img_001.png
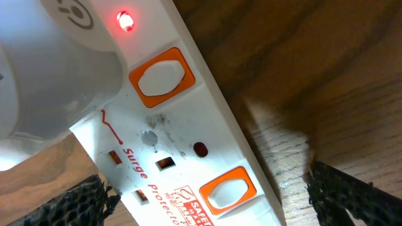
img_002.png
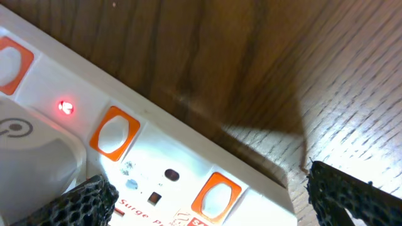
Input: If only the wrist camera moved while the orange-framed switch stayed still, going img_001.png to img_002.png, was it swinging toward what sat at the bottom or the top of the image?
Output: The top
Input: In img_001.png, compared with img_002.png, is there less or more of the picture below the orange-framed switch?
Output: More
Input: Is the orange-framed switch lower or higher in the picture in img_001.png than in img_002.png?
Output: Higher
